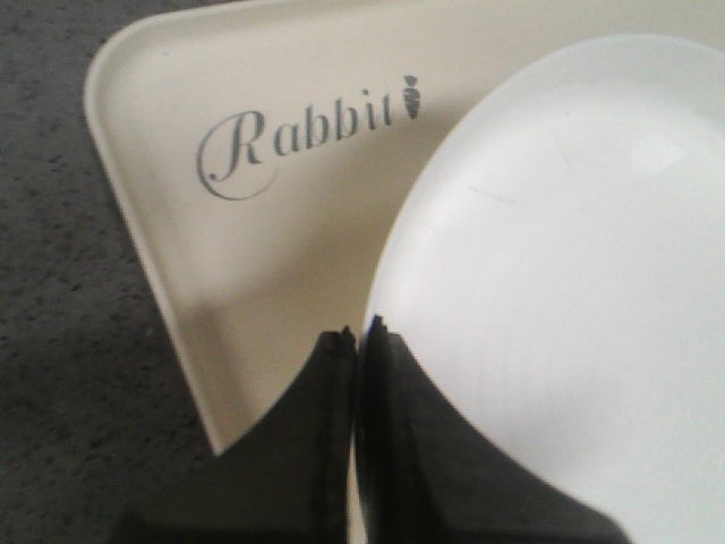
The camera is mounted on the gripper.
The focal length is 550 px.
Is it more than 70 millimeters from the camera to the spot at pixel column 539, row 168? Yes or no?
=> yes
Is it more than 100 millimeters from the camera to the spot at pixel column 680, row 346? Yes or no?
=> yes
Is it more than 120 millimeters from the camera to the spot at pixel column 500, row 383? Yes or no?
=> yes
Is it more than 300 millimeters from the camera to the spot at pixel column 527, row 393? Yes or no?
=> no
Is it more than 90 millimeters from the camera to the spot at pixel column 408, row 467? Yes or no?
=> no
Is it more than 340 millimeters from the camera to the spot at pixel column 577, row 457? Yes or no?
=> no
